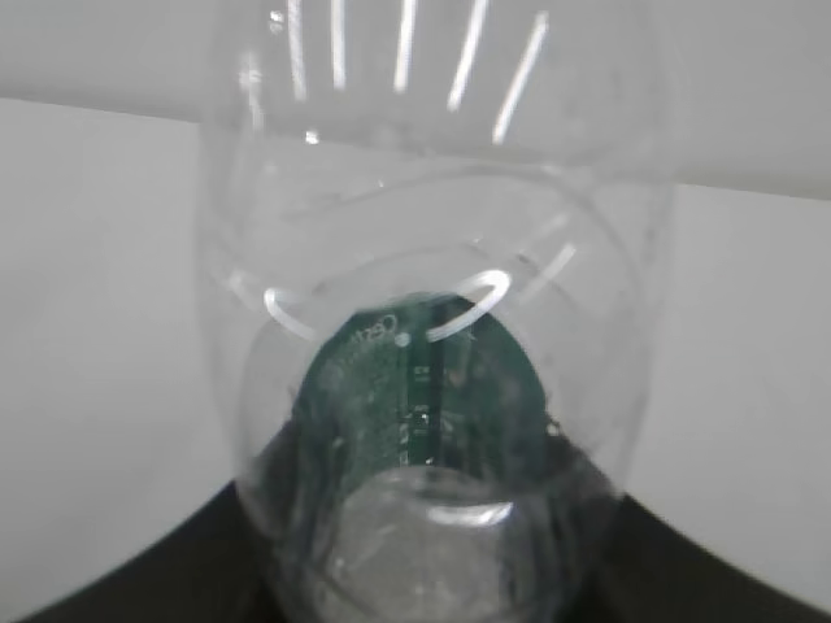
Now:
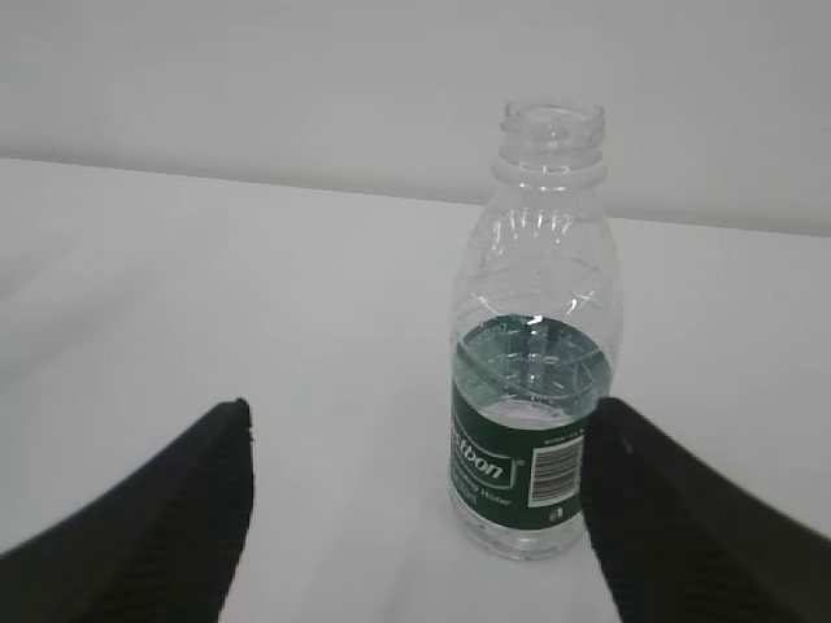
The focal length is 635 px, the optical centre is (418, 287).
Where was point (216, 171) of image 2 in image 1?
[70, 95]
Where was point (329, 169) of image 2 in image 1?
[217, 95]
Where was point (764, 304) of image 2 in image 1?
[799, 296]
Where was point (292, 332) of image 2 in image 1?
[108, 323]
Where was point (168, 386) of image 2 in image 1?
out of view
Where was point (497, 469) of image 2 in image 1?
out of view
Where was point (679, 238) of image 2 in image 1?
[678, 200]
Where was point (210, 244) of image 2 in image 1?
[31, 189]
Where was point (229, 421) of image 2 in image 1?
on the gripper
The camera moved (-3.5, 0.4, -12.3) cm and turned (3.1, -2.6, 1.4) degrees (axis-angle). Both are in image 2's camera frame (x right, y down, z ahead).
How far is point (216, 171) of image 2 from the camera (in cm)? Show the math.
In image 1: (70, 95)
Lens distortion: small
Without the rotation = (70, 95) rotated by (-3.1, 2.6, -1.4) degrees = (107, 144)
Disparity in x = 107 − 216 = -109 px
Pixels from centre = 107 − 418 = -311 px
Depth = (focal length × move right − pixels from centre × move ahead) / disparity = (635 × (-3.5) − (-311) × (-12.3)) / (-109) = (-2222.5 − 3825.3) / (-109) = -6047.8 / (-109) = 55.5 cm
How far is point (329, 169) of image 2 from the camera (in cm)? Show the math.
In image 1: (217, 95)
Lens distortion: small
Without the rotation = (217, 95) rotated by (-3.1, 2.6, -1.4) degrees = (247, 139)
Disparity in x = 247 − 329 = -82 px
Pixels from centre = 247 − 418 = -171 px
Depth = (focal length × move right − pixels from centre × move ahead) / disparity = (635 × (-3.5) − (-171) × (-12.3)) / (-82) = (-2222.5 − 2103.3) / (-82) = -4325.8 / (-82) = 52.8 cm
